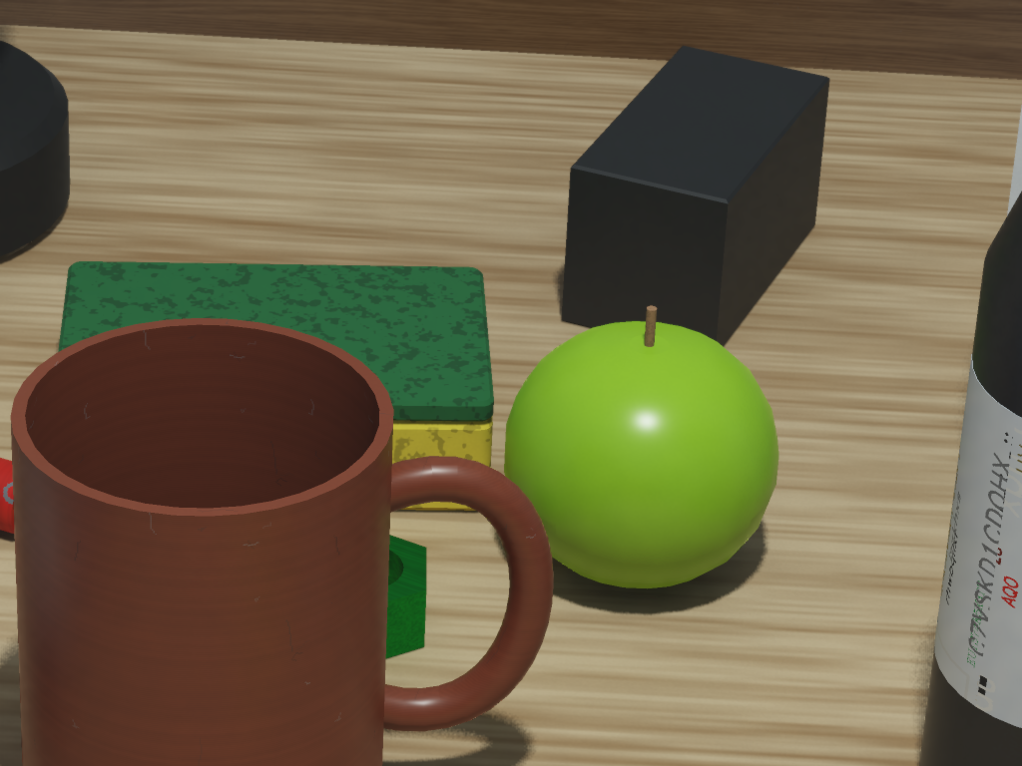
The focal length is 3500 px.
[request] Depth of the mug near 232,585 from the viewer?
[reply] 71.6cm or so.
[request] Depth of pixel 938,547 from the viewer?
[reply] 89.7cm or so.
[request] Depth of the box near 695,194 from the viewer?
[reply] 95.2cm or so.
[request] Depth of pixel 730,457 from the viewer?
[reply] 84.3cm or so.
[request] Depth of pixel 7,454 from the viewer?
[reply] 91.6cm or so.
